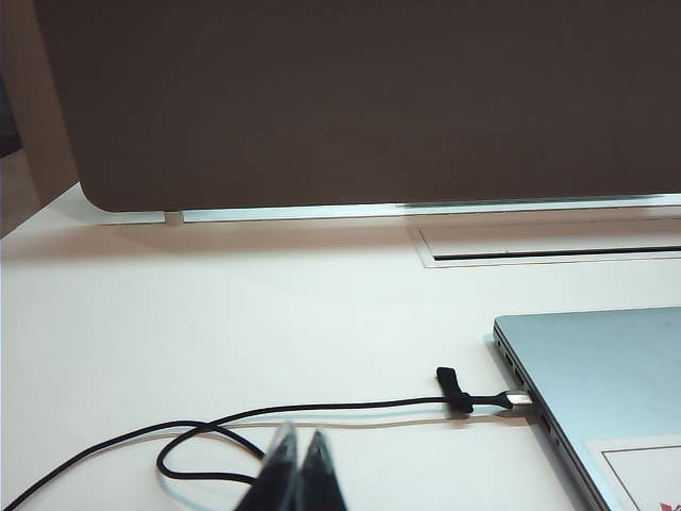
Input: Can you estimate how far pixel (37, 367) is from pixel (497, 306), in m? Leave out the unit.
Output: 0.388
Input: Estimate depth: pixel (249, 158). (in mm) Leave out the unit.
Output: 596
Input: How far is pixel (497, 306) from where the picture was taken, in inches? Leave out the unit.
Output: 17.7
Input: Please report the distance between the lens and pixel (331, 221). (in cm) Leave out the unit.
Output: 64.6
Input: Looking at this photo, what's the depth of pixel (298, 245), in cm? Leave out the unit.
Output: 57.9
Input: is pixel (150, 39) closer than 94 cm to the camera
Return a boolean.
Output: True
